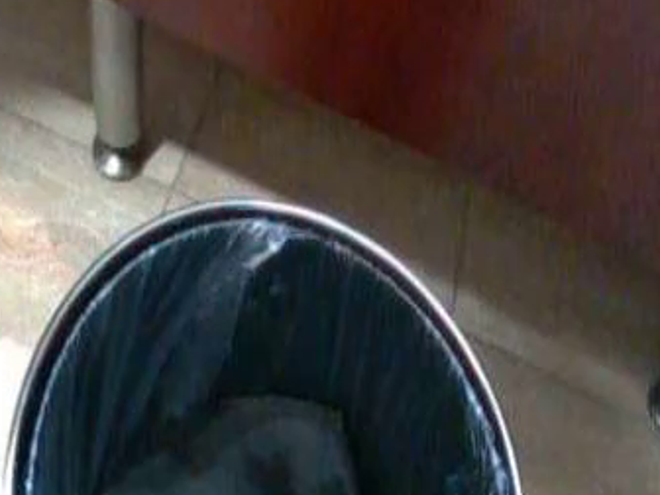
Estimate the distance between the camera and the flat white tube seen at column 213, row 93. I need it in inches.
No flat white tube in view, so I can't say.
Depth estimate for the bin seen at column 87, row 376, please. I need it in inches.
11.9 in.
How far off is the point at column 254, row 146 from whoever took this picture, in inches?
27.3 in.
